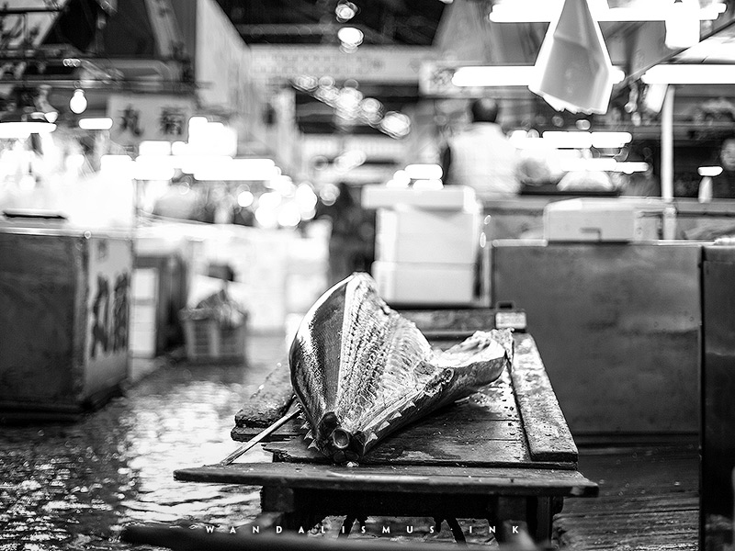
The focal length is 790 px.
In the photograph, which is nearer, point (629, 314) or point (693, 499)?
point (693, 499)

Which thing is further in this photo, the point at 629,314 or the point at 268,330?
the point at 268,330

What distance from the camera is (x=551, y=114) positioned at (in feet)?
33.7

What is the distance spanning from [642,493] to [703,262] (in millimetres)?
2077

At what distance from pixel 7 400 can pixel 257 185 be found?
15954 mm

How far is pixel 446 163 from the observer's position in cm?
779

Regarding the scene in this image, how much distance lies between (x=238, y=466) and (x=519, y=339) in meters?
2.05

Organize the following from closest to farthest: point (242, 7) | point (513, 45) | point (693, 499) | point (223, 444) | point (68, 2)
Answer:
point (693, 499) < point (223, 444) < point (68, 2) < point (513, 45) < point (242, 7)

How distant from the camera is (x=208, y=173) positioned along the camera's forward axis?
47.7ft

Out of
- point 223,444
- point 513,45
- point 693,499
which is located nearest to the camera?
point 693,499

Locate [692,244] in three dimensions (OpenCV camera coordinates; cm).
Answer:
(241, -23, 592)

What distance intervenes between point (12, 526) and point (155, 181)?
12253 millimetres

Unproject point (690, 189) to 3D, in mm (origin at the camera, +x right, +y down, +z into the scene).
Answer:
(4520, -1202, 11149)

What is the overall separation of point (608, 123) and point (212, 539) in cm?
914

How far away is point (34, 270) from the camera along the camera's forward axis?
6415mm

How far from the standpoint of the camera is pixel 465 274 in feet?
19.2

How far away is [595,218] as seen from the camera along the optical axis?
5828 mm

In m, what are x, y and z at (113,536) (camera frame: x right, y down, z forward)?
(-1.18, 1.22, 3.69)

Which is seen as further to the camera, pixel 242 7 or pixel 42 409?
pixel 242 7

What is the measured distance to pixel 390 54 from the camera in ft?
52.9

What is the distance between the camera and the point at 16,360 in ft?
21.0

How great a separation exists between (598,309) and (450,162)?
2.44m

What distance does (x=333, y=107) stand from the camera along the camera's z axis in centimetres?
2377
